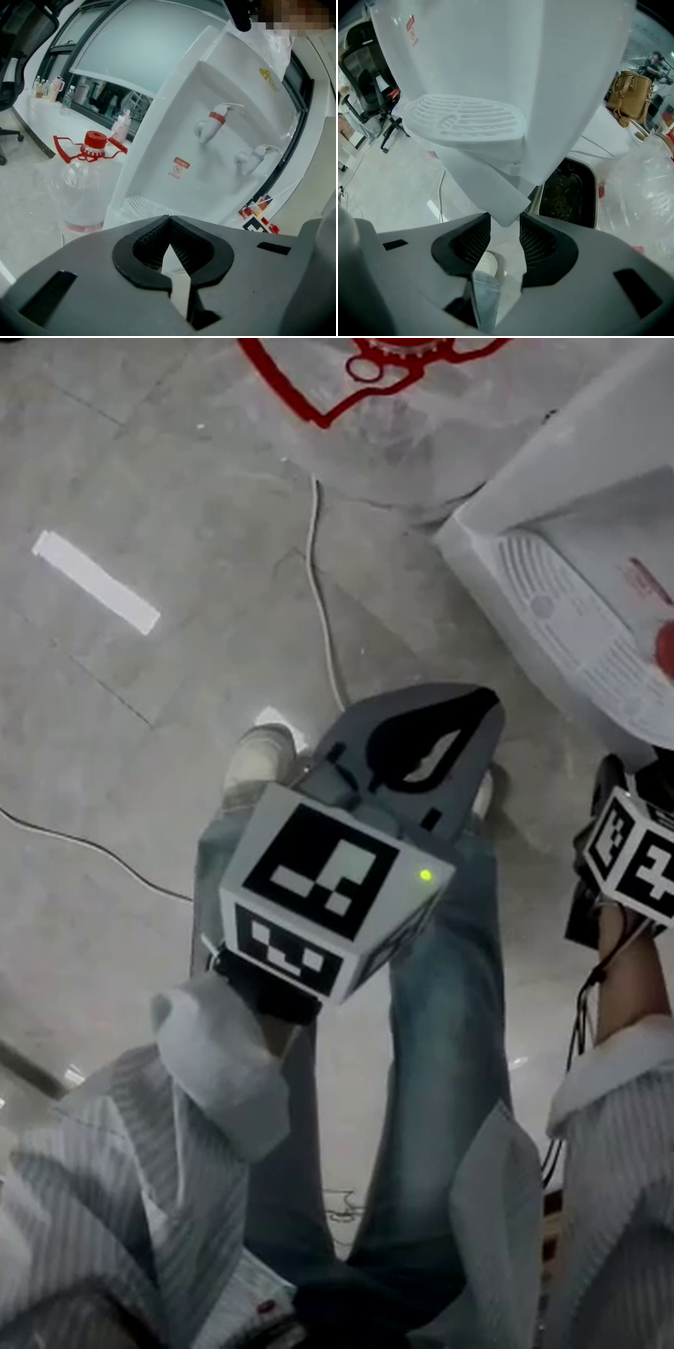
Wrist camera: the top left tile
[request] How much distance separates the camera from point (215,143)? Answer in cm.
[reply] 18.3
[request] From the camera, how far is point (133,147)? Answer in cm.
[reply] 15.6
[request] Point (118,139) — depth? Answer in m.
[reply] 0.554
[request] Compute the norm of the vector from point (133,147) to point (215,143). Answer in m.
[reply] 0.155
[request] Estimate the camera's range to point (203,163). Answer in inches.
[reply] 7.8
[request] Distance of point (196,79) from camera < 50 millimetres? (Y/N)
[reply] N
